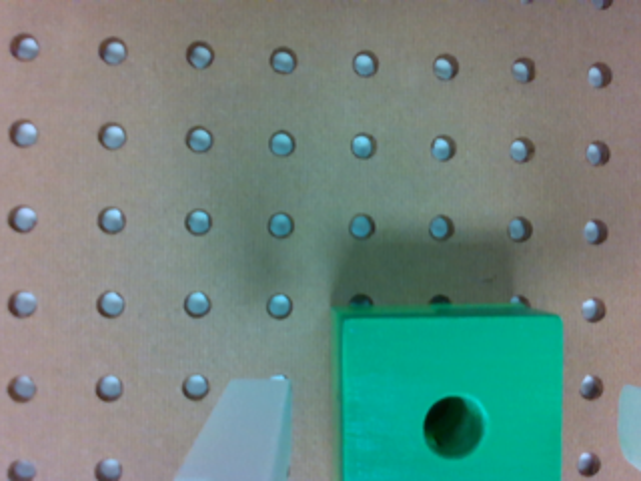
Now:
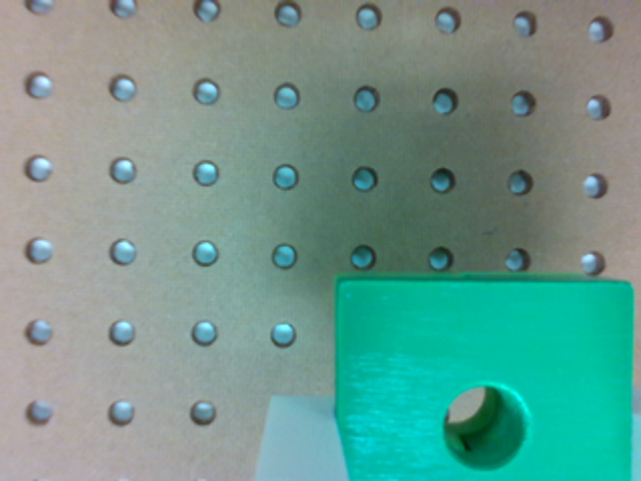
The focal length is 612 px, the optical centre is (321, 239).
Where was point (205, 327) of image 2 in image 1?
[196, 381]
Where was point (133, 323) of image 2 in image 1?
[121, 378]
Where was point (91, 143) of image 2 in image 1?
[78, 192]
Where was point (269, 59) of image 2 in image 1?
[263, 105]
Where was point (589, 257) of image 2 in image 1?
[590, 303]
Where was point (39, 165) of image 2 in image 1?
[23, 215]
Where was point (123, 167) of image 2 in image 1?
[112, 217]
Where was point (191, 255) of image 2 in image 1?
[182, 306]
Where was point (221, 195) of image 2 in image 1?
[214, 244]
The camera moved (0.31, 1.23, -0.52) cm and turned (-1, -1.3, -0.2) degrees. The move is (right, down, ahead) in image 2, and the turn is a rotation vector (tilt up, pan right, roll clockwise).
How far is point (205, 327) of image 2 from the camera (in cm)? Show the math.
In image 1: (196, 381)
Lens distortion: small
Corrected for the turn = (196, 381) rotated by (1, 1.3, 0.2) degrees = (210, 369)
Disparity in y = 369 − 327 = 42 px
Pixels from centre = 369 − 239 = 130 px
Depth = (focal length × move down − pixels from centre × move ahead) ÷ disparity = (612 × 1.23 − 130 × (-0.52)) ÷ 42 = (752.76 − (-67.6)) ÷ 42 = 820.36 ÷ 42 = 19.5 cm
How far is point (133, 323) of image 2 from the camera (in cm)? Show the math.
In image 1: (121, 378)
Lens distortion: small
Corrected for the turn = (121, 378) rotated by (1, 1.3, 0.2) degrees = (137, 365)
Disparity in y = 365 − 323 = 42 px
Pixels from centre = 365 − 239 = 126 px
Depth = (focal length × move down − pixels from centre × move ahead) ÷ disparity = (612 × 1.23 − 126 × (-0.52)) ÷ 42 = (752.76 − (-65.52)) ÷ 42 = 818.28 ÷ 42 = 19.5 cm
